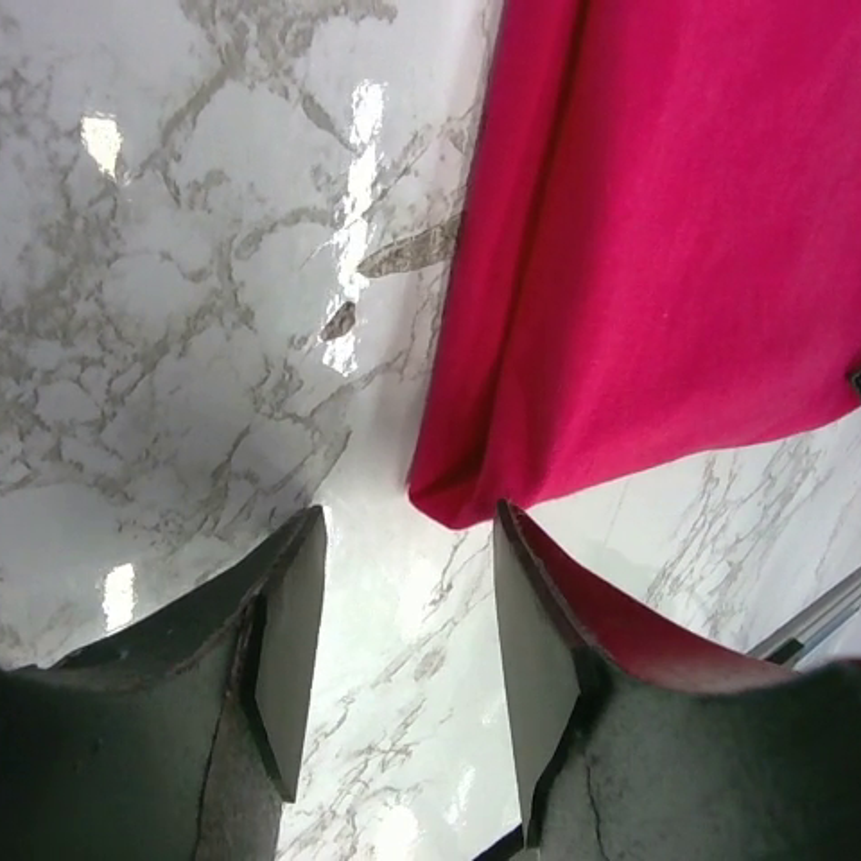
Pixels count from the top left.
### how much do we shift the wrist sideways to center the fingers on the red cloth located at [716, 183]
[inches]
3.0 in to the right.

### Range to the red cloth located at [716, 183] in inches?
About 6.7 in.

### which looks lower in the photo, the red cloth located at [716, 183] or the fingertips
The fingertips.

